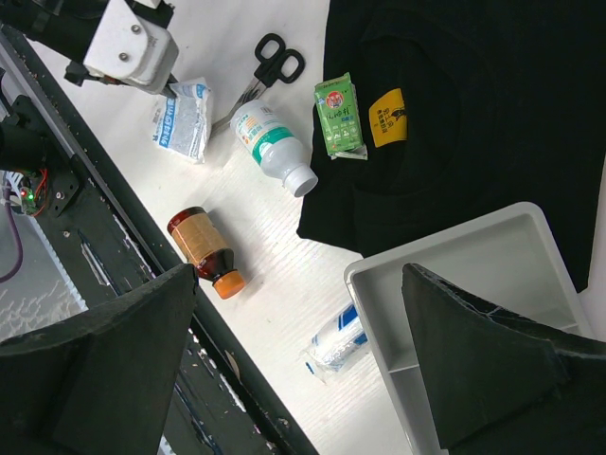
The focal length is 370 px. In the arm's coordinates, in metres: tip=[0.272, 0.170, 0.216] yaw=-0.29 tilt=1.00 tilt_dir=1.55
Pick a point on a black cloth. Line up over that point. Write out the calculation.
Black cloth: pixel (499, 78)
Going straight down, the gripper lands at: (370, 260)
Gap right in the image ≈ 0.095 m
Gap up in the image ≈ 0.140 m
Image right, in the arm's axes = (cos(yaw), sin(yaw)) = (cos(-0.29), sin(-0.29)) = (0.958, -0.286)
Image up, in the arm's axes = (-sin(yaw), cos(yaw)) = (0.286, 0.958)
Move = gap right · image right + gap up · image up = 0.095 · (0.958, -0.286) + 0.140 · (0.286, 0.958) = (0.131, 0.107) m
Target = tip + move = (0.272, 0.170) + (0.131, 0.107) = (0.403, 0.277) m
Length of the move = √(0.131² + 0.107²) = 0.169 m
Lined up before the move (within 0.02 m)? 0.169 ≥ 0.02, so no
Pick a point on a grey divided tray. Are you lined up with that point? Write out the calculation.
Grey divided tray: pixel (502, 256)
Going straight down, the gripper lands at: (370, 260)
Gap right in the image ≈ 0.094 m
Gap up in the image ≈ 0.003 m
Image right, in the arm's axes = (cos(yaw), sin(yaw)) = (cos(-0.29), sin(-0.29)) = (0.958, -0.286)
Image up, in the arm's axes = (-sin(yaw), cos(yaw)) = (0.286, 0.958)
Move = gap right · image right + gap up · image up = 0.094 · (0.958, -0.286) + 0.003 · (0.286, 0.958) = (0.091, -0.024) m
Target = tip + move = (0.272, 0.170) + (0.091, -0.024) = (0.363, 0.146) m
Length of the move = √(0.091² + (-0.024)²) = 0.094 m
Lined up (within 0.02 m)? 0.094 ≥ 0.02, so no
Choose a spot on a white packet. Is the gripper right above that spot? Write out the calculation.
White packet: pixel (182, 118)
Going straight down, the gripper lands at: (370, 260)
Gap right in the image ≈ -0.216 m
Gap up in the image ≈ 0.151 m
Image right, in the arm's axes = (cos(yaw), sin(yaw)) = (cos(-0.29), sin(-0.29)) = (0.958, -0.286)
Image up, in the arm's axes = (-sin(yaw), cos(yaw)) = (0.286, 0.958)
Move = gap right · image right + gap up · image up = -0.216 · (0.958, -0.286) + 0.151 · (0.286, 0.958) = (-0.164, 0.206) m
Target = tip + move = (0.272, 0.170) + (-0.164, 0.206) = (0.108, 0.376) m
Length of the move = √((-0.164)² + 0.206²) = 0.263 m
Lined up (within 0.02 m)? 0.263 ≥ 0.02, so no
